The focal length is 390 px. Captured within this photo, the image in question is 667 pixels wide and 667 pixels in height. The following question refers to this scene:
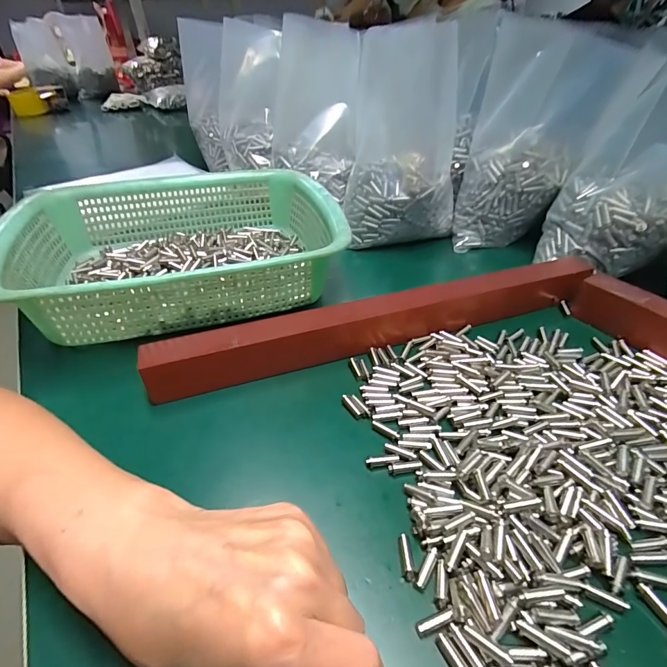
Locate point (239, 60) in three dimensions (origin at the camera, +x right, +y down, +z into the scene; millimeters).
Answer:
(-143, -416, 601)

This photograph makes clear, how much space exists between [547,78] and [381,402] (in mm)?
356

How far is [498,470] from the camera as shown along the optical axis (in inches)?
9.17

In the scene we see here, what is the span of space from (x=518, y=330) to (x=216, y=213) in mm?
361

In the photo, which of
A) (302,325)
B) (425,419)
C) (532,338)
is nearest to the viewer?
(425,419)

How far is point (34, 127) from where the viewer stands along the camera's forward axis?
45.45 inches

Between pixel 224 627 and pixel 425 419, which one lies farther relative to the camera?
pixel 425 419

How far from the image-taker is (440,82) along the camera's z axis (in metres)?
0.408

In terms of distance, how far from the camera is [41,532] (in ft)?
0.540

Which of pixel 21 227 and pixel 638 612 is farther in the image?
pixel 21 227

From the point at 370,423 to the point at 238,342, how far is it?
0.111m

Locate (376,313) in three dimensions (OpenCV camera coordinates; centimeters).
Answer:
(3.4, -1.6, 31.3)

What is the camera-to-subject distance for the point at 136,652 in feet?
0.460

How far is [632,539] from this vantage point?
208mm

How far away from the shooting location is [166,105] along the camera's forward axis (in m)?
1.129

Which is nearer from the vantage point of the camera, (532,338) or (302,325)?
(302,325)

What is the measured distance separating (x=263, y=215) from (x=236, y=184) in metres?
0.049

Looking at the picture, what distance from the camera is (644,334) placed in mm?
329

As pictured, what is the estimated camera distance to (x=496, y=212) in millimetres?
454

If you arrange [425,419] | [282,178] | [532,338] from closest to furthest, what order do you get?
1. [425,419]
2. [532,338]
3. [282,178]

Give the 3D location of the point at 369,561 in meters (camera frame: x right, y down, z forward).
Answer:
(0.019, 0.119, 0.206)

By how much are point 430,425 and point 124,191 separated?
39.9cm

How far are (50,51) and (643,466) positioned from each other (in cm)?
170.3
